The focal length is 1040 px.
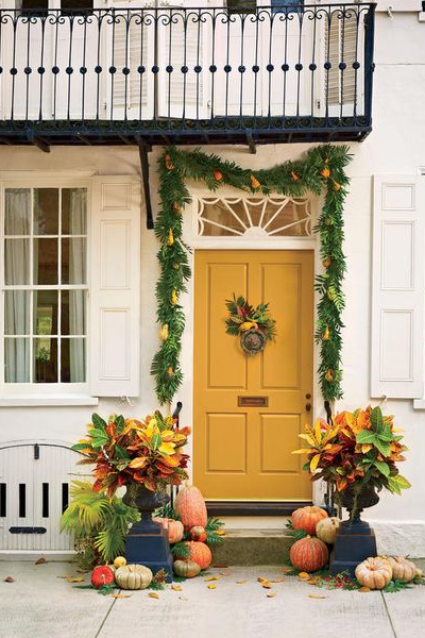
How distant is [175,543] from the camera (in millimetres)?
8225

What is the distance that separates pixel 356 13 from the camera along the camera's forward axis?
28.4 ft

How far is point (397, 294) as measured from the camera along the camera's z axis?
882cm

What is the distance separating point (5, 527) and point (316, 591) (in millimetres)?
2827

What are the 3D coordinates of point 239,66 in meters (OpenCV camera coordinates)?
(0.22, -2.08, 8.59)

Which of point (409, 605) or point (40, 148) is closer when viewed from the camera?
point (409, 605)

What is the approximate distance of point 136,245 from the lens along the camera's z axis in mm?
8918

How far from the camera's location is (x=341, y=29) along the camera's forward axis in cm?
865

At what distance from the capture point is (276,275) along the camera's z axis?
9072 mm

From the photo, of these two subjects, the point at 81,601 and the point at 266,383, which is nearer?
the point at 81,601

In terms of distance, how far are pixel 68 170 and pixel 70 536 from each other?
124 inches

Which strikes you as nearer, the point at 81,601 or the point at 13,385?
the point at 81,601

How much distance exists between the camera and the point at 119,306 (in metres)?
8.92

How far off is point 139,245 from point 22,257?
109 centimetres

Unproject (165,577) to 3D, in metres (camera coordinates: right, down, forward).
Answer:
(-0.36, 1.96, 7.84)

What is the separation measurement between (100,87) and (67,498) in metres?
3.51

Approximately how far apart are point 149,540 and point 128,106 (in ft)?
11.6

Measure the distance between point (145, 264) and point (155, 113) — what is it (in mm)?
1288

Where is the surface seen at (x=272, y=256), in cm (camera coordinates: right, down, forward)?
(52, -54, 907)

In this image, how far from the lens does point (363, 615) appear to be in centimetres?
708

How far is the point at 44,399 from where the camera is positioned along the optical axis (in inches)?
352
